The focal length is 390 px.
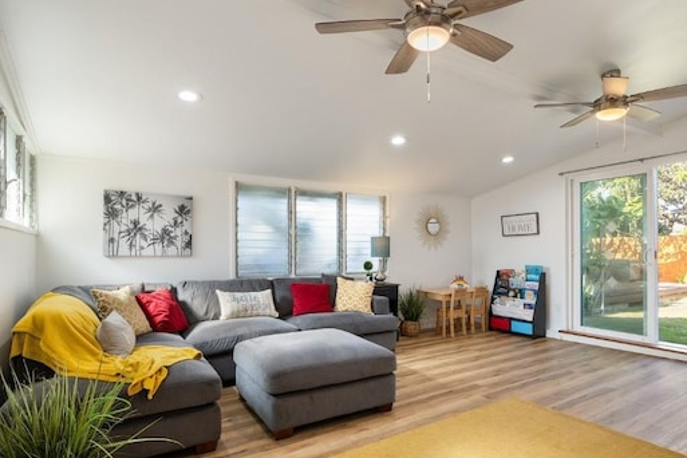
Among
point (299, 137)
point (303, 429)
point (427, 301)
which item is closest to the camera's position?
point (303, 429)

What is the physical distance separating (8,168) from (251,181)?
2.27 m

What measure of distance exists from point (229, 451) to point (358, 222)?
364 cm

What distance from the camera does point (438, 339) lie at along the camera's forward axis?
202 inches

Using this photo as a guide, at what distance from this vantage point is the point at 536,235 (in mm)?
5484

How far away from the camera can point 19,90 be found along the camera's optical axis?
3.01m

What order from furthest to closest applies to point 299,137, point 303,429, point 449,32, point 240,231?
point 240,231 → point 299,137 → point 303,429 → point 449,32

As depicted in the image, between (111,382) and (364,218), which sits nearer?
(111,382)

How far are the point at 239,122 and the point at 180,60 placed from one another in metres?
0.90

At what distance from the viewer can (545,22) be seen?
2.55 metres

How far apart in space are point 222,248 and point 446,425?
3.16 metres

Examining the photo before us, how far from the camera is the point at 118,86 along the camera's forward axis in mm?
3034

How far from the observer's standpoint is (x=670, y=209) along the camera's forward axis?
15.4ft

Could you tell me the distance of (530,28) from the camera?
8.62ft

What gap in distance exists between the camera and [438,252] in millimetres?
6133

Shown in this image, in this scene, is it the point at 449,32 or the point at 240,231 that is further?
the point at 240,231

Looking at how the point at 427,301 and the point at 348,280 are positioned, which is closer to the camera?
the point at 348,280

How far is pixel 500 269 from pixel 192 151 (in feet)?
14.8

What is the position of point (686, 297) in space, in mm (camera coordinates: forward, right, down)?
(4997, 4741, 952)

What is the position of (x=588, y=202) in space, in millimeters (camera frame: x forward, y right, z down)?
(5018, 3287, -347)

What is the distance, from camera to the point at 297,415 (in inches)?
98.6

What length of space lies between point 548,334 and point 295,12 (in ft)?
16.4

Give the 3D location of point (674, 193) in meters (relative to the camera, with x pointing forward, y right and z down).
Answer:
(4.77, 4.29, -0.46)
